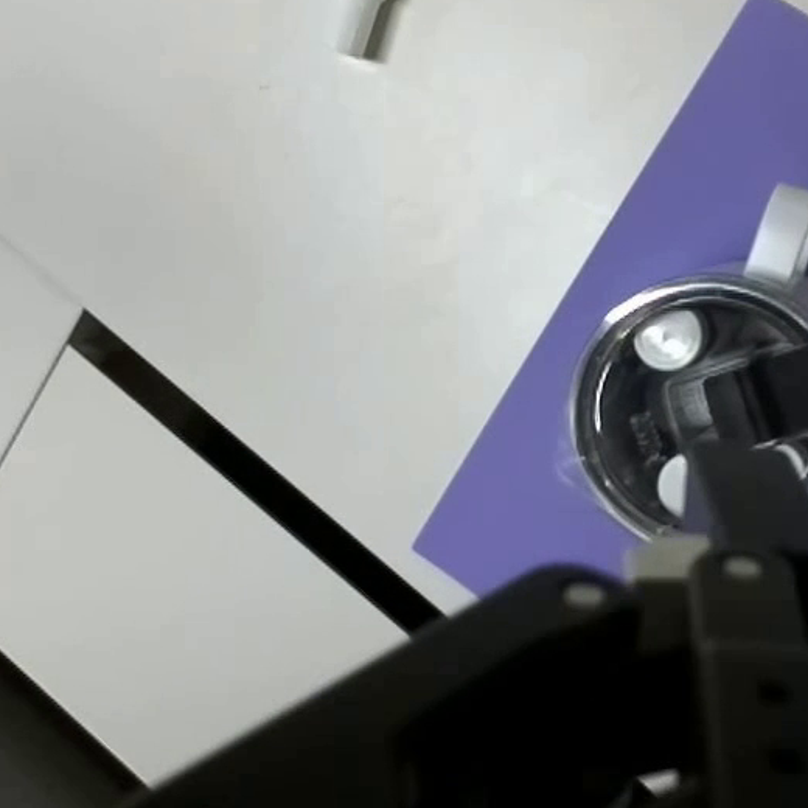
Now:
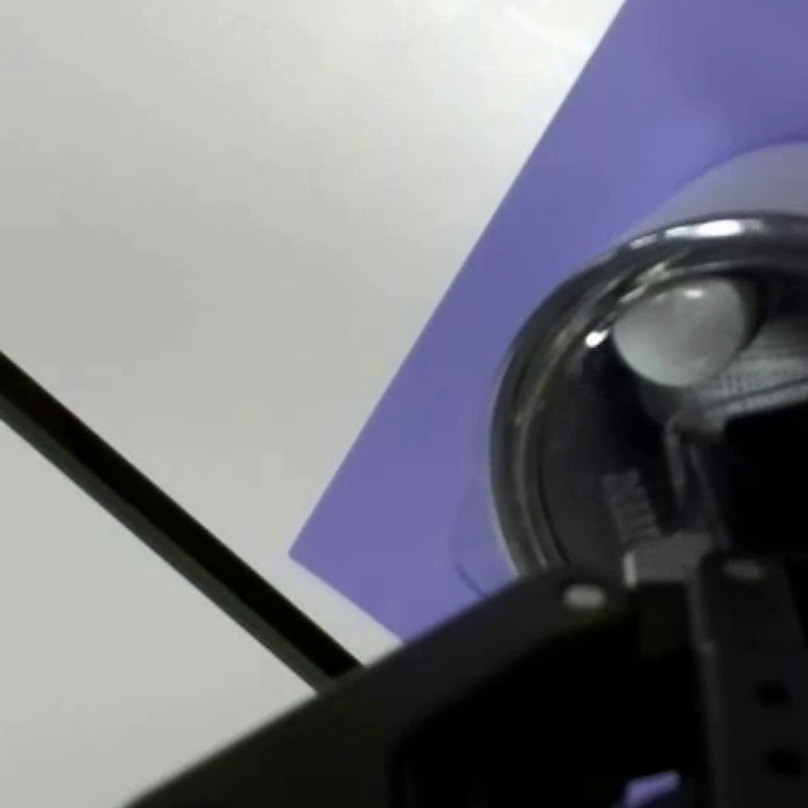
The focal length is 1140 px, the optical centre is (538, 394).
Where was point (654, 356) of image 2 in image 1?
[654, 353]
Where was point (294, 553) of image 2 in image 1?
[416, 544]
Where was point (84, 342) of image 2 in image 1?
[276, 410]
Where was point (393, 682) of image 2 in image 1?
on the gripper
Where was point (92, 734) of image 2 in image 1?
[253, 706]
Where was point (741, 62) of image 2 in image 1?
[701, 219]
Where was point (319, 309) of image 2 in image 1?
[439, 380]
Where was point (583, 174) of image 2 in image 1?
[609, 287]
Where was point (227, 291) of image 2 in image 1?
[378, 370]
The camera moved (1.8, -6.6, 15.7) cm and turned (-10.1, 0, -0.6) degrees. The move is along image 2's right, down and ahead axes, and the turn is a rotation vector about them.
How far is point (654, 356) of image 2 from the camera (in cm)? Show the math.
In image 1: (654, 353)
Lens distortion: small
With the camera's turn undone = (654, 353) rotated by (10.1, 0, 0.6) degrees = (658, 150)
Shift in y = 150 - 356 = -206 px
Pixels from centre = 150 - 394 = -244 px
Depth = (focal length × move down - pixels from centre × move ahead) / shift = (1140 × (-6.6) - (-244) × 15.7) / (-206) = (-7524 - (-3830.8)) / (-206) = -3693.2 / (-206) = 17.9 cm
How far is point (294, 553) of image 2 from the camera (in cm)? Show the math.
In image 1: (416, 544)
Lens distortion: small
With the camera's turn undone = (416, 544) rotated by (10.1, 0, 0.6) degrees = (416, 341)
Shift in y = 341 - 553 = -212 px
Pixels from centre = 341 - 394 = -53 px
Depth = (focal length × move down - pixels from centre × move ahead) / shift = (1140 × (-6.6) - (-53) × 15.7) / (-212) = (-7524 - (-832.1)) / (-212) = -6691.9 / (-212) = 31.6 cm
